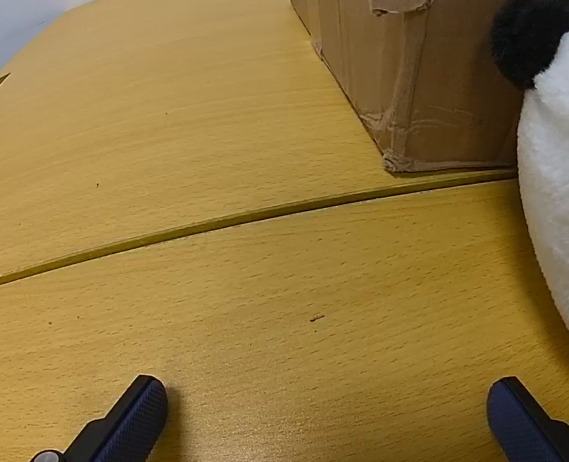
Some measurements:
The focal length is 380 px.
1. Which is nearer in depth, the spot at pixel 224,29 or the spot at pixel 152,254?
the spot at pixel 152,254
2. Looking at this photo, what's the depth of the spot at pixel 52,192? Roughly is fine.
18 cm
3. Need to know if the spot at pixel 167,67 is further from the camera than the spot at pixel 479,121.
yes
4. What's the distance to the spot at pixel 315,185 from the camera position? Roughly is fine.
16 cm
5. What depth would a depth sensor at the camera report for the spot at pixel 377,280? Roughly is fine.
14 cm
6. How far are the spot at pixel 167,67 and the spot at pixel 152,254 from each other? Roughly is fine.
18 cm
